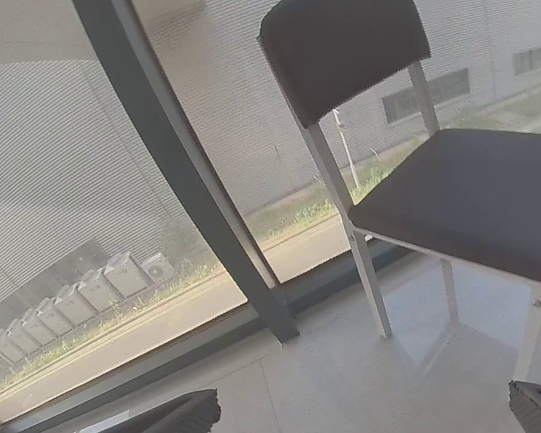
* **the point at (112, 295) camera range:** 891 millimeters
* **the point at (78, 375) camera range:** 973 millimeters
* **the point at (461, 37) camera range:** 749 millimeters
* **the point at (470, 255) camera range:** 348 millimeters
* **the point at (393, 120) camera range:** 827 millimeters
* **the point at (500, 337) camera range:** 586 millimeters
